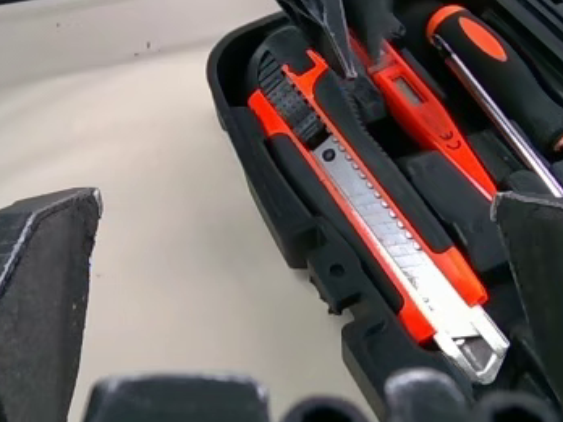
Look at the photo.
What's the distance from my viewpoint to the orange-and-black utility knife at [376, 194]?
9.1 inches

If I'm looking through this camera, how far away is the point at [474, 118]?
10.5 inches

If I'm looking through this camera, how far away is the point at [478, 5]?
11.5 inches

What's the depth to the point at [193, 193]?
10.3 inches

Camera distance of the point at [560, 358]?
3.5 inches

What's the camera depth reading for the point at [473, 332]?
8.0 inches

Which object has the greater depth, the point at [211, 143] or the point at [458, 320]?
the point at [211, 143]

For the log: distance between the orange-and-black utility knife at [376, 194] and the point at [193, 193]?
3.0 inches

